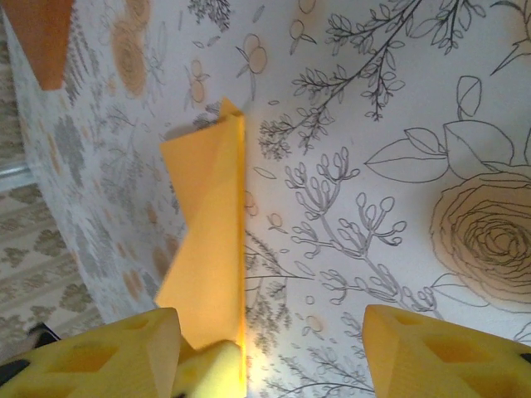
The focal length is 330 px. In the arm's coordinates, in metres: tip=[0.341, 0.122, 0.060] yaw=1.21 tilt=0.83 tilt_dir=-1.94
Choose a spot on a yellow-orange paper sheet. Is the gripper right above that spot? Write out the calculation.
Yellow-orange paper sheet: pixel (203, 288)
Spot straight below the gripper: (363, 255)
Gap right in the image ≈ -0.076 m
Gap up in the image ≈ -0.046 m
Image right, in the arm's axes = (cos(yaw), sin(yaw)) = (cos(1.21), sin(1.21)) = (0.353, 0.936)
Image up, in the arm's axes = (-sin(yaw), cos(yaw)) = (-0.936, 0.353)
Move = gap right · image right + gap up · image up = -0.076 · (0.353, 0.936) + (-0.046) · (-0.936, 0.353) = (0.016, -0.087) m
Target = tip + move = (0.341, 0.122) + (0.016, -0.087) = (0.357, 0.035) m
Length of the move = √(0.016² + (-0.087)²) = 0.088 m
Lined up (within 0.02 m)? 0.088 ≥ 0.02, so no
